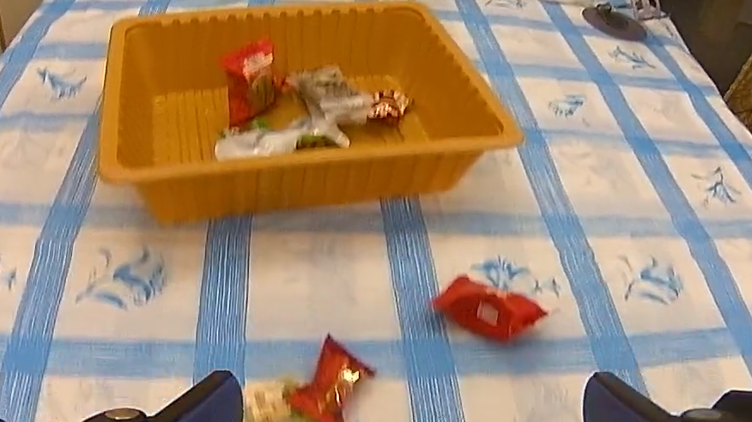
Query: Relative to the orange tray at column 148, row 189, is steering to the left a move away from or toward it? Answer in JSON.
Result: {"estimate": "toward"}
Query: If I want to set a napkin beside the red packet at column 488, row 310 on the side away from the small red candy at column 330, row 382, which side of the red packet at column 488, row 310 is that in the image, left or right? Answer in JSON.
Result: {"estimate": "right"}
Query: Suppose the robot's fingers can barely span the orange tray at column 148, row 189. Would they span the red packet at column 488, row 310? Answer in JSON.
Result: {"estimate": "yes"}
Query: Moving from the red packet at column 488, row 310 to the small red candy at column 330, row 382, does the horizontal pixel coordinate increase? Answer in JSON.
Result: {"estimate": "no"}
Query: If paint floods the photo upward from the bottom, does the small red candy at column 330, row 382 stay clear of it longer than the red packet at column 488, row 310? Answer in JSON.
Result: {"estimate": "no"}
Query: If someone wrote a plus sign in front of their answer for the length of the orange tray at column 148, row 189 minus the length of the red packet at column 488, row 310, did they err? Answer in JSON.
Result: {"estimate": "no"}
